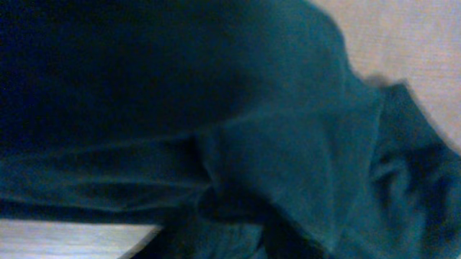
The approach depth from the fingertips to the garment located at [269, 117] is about 12.1 cm.
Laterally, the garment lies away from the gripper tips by 3.6 cm to the right.
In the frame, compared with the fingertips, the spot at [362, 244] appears lower.
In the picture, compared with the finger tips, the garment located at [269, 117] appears higher.
